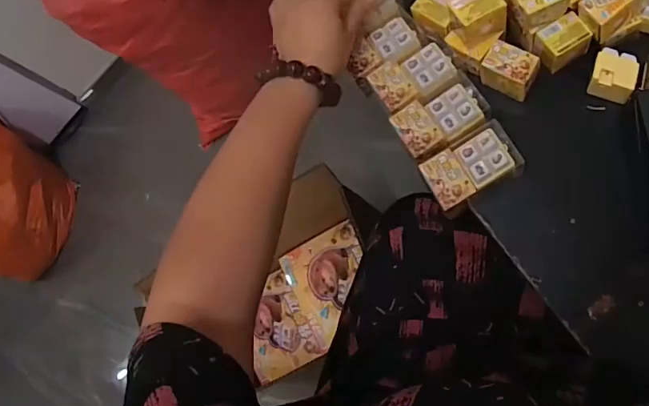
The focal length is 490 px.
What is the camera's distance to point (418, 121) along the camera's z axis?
1.481 feet

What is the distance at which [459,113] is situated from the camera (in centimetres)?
44.5

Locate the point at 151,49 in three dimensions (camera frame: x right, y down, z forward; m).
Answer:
(-0.382, -0.312, 0.960)

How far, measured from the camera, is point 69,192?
5.002 feet

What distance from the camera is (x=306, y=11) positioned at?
1.400ft

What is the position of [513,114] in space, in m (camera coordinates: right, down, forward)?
(0.193, -0.094, 0.480)

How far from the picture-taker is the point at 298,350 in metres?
1.00

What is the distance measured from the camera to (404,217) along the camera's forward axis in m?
0.56

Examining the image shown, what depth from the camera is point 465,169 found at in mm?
434

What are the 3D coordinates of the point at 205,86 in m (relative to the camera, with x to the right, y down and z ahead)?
(-0.301, -0.274, 1.151)

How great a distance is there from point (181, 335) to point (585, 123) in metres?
0.42

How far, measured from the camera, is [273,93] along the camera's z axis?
1.351 feet

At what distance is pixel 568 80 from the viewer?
1.512ft
